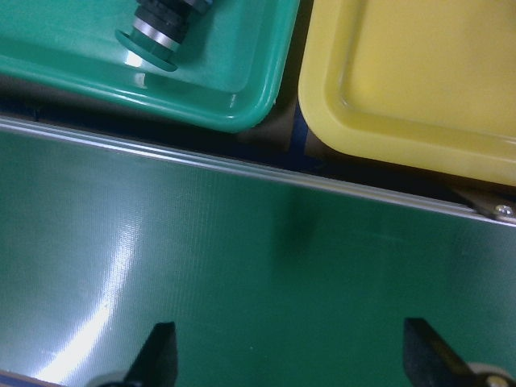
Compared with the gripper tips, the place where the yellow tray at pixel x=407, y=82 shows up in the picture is higher.
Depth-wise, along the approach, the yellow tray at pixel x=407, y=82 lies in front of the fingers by 0.075 metres.
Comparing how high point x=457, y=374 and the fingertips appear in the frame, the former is lower.
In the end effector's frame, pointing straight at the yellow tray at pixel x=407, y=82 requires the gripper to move up.
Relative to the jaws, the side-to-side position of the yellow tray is 0.075 metres to the right.
